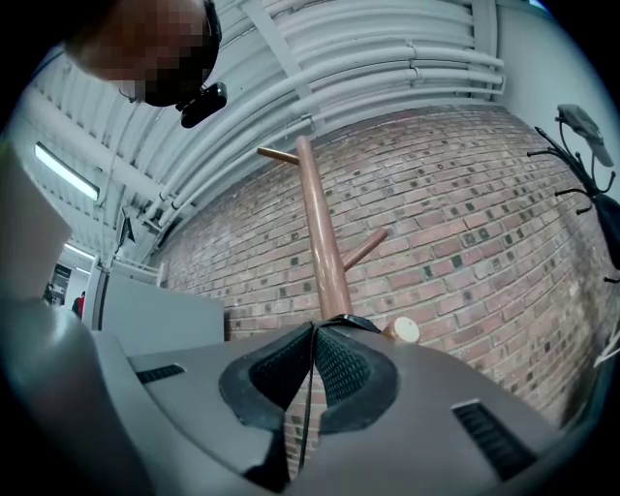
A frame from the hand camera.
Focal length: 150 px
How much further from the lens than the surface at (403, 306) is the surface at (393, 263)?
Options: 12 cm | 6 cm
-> 6 cm
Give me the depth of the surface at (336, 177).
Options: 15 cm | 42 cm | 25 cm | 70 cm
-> 70 cm
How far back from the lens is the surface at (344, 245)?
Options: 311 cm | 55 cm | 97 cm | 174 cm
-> 55 cm
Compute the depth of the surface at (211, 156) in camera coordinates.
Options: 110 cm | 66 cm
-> 110 cm
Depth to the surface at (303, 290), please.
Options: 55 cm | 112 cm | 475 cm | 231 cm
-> 55 cm
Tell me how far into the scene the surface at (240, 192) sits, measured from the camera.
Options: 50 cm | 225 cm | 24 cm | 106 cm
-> 106 cm
